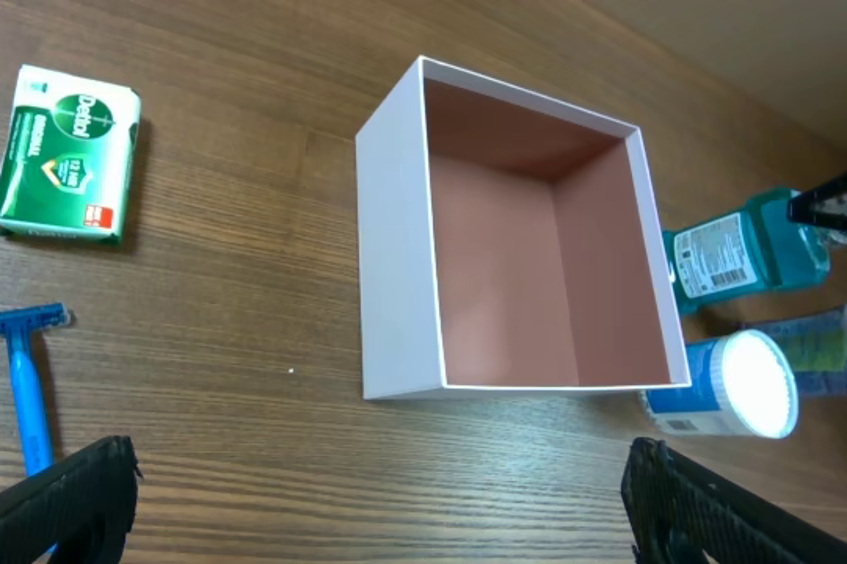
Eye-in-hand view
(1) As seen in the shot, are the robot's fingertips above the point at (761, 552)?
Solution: yes
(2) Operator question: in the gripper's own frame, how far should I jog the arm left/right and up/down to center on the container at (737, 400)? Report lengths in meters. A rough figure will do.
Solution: right: 0.26 metres and down: 0.16 metres
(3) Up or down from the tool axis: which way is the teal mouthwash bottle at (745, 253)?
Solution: down
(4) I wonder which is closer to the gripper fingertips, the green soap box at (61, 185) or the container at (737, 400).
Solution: the green soap box
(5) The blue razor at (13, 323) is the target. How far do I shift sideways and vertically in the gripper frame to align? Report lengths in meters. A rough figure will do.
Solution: left: 0.17 metres and down: 0.05 metres
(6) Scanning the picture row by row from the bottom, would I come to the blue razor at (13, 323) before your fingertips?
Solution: no
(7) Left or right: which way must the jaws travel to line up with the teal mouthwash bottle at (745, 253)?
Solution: right
